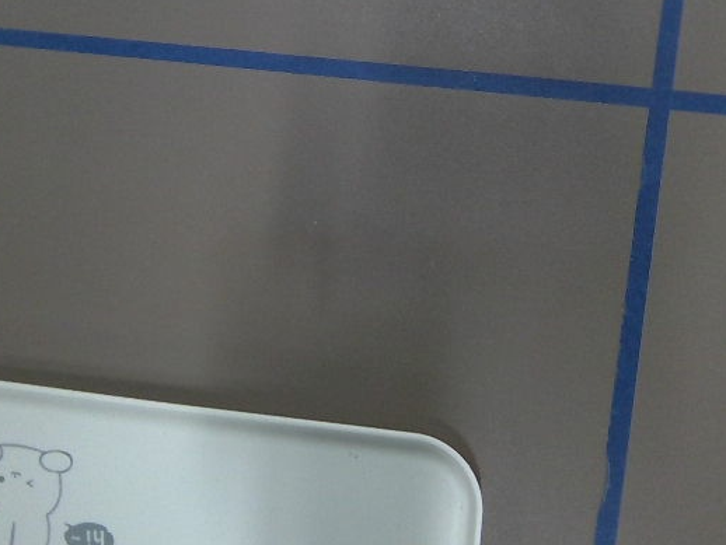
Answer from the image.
Point [261, 205] appears at a camera distance of thirty-five centimetres.
The segment joining point [261, 205] and point [674, 296] has a length of twenty-two centimetres.
The z-distance from the camera to point [149, 262] is thirty-six centimetres.
The z-distance from the camera to point [244, 222] is thirty-five centimetres.
From point [451, 238] to point [244, 222] it is eleven centimetres.
The depth at point [674, 296] is thirty-three centimetres.
